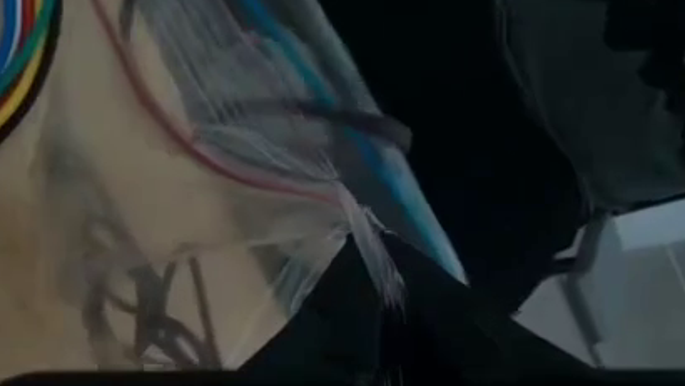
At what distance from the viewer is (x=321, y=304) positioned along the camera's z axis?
0.246 feet

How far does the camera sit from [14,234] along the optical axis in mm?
220

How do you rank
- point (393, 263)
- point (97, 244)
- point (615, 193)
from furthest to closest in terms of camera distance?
point (615, 193)
point (97, 244)
point (393, 263)

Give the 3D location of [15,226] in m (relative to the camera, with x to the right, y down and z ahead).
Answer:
(-0.135, 0.014, 0.222)

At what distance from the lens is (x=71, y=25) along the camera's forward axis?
0.857ft

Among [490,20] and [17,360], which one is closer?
[17,360]

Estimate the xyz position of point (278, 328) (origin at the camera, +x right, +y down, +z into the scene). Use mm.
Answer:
(-36, 74, 303)

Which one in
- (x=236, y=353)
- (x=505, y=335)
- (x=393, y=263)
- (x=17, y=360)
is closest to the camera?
(x=505, y=335)

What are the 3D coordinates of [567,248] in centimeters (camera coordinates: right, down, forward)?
(30.4, 7.4, 74.2)

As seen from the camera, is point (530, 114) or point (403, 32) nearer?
point (403, 32)

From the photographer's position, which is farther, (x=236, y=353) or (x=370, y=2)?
(x=370, y=2)

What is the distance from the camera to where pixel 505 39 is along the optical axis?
697 mm

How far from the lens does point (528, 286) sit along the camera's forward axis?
65.7cm

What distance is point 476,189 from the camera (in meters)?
0.635

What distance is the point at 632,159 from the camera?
0.688 meters

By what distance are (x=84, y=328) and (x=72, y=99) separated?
0.106 m

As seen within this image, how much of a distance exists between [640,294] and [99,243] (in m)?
3.103

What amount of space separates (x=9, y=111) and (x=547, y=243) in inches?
24.20

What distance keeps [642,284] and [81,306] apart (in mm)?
3169

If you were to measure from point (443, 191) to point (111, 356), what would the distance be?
17.61 inches

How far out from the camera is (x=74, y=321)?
0.751 feet

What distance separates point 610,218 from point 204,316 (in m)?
0.728

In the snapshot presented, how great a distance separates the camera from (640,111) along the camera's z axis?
64.0 centimetres
